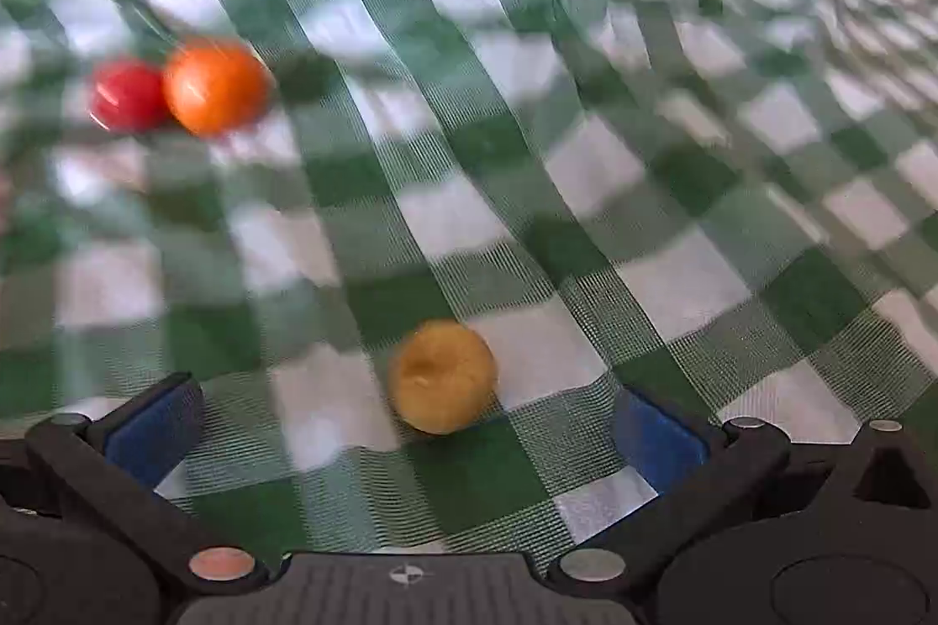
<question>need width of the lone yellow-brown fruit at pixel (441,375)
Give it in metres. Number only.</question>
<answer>0.027</answer>
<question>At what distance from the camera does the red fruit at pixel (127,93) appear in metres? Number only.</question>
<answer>0.216</answer>
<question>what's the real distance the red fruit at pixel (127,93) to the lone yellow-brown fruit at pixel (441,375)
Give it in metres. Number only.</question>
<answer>0.161</answer>
